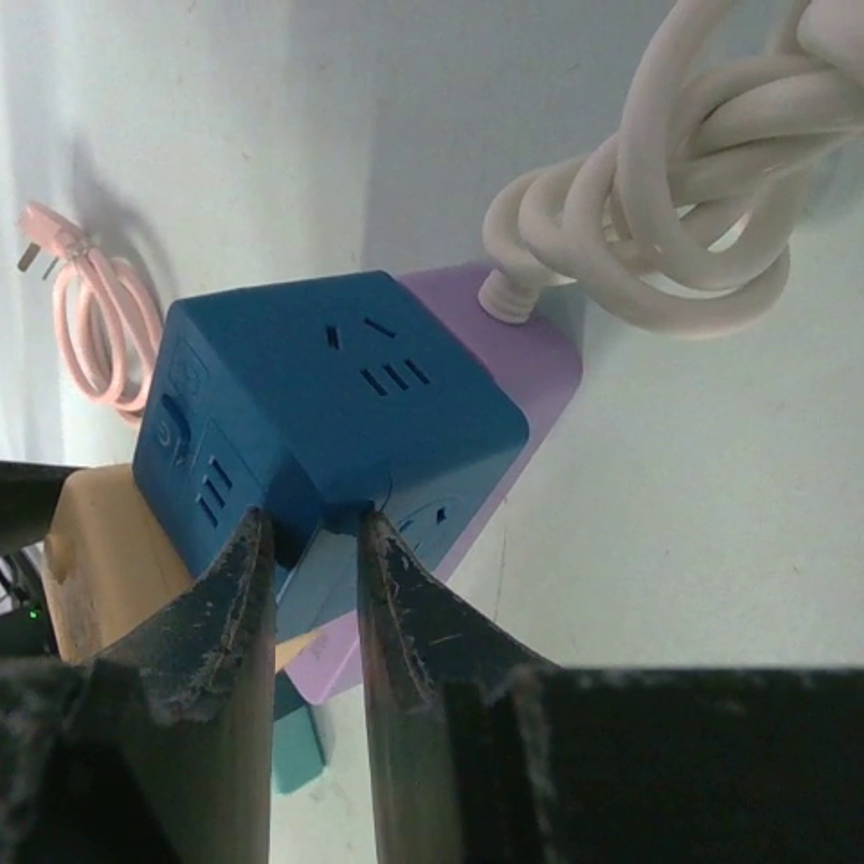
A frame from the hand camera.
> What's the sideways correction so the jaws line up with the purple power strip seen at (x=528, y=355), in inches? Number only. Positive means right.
+1.9
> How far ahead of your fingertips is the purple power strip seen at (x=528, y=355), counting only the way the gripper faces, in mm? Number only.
49
